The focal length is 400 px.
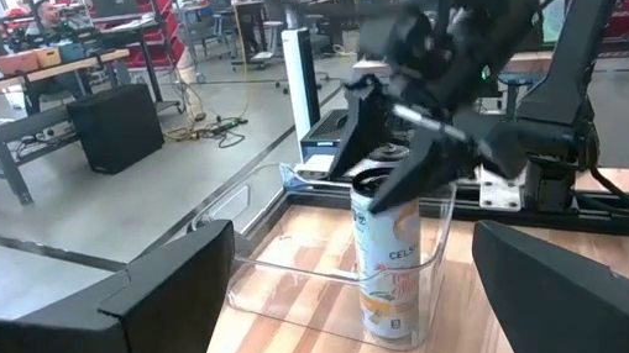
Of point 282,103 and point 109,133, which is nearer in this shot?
point 109,133

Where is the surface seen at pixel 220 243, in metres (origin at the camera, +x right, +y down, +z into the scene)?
(-0.022, 0.016, 0.096)

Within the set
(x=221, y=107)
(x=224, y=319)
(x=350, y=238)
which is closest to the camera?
(x=224, y=319)

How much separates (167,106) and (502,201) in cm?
414.7

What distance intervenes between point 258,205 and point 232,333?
23.5 centimetres

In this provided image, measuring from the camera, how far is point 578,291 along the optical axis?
2.69 inches

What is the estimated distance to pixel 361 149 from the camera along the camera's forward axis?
349 mm

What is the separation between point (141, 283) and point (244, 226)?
1.659 ft

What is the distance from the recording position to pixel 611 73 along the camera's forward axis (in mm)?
3725

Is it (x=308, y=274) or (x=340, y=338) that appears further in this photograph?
(x=308, y=274)

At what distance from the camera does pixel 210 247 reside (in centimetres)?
9.0

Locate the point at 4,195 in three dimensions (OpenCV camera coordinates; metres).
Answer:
(-2.394, 0.147, 3.110)

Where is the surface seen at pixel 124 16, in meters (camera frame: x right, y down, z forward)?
(-1.726, -1.454, 3.618)

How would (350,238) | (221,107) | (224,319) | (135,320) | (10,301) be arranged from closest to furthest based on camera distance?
1. (135,320)
2. (224,319)
3. (350,238)
4. (10,301)
5. (221,107)

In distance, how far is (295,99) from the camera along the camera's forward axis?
8.215 feet

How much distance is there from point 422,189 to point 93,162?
3496mm

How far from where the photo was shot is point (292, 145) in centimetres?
327.2

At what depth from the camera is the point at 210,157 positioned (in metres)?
3.259

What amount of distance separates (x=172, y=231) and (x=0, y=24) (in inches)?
97.88

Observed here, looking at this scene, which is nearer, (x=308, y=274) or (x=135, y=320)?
(x=135, y=320)

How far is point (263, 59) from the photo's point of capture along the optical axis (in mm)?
5336

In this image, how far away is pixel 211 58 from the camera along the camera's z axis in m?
5.322

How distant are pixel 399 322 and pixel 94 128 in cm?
325.4
